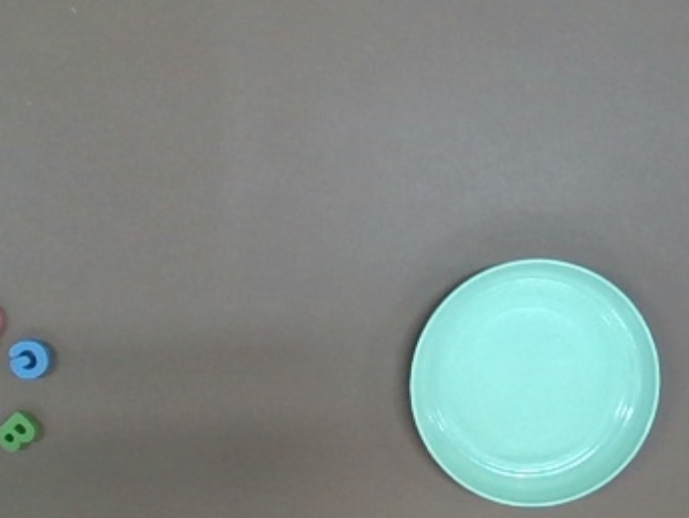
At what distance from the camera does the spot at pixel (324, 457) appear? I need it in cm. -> 62.9
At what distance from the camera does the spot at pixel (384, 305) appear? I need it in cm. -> 62.4
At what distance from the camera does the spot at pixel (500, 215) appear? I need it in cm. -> 61.9
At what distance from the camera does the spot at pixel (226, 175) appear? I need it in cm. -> 62.2
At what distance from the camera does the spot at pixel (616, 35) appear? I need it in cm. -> 61.1
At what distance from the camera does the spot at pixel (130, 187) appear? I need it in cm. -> 62.4
